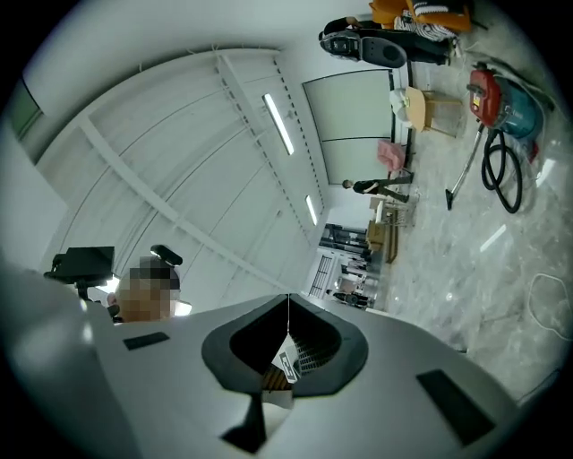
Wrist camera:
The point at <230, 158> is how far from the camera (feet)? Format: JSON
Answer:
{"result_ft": 6.0}
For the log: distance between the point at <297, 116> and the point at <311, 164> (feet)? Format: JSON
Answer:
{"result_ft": 5.2}
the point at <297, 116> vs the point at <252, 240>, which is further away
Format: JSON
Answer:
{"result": "point at <297, 116>"}
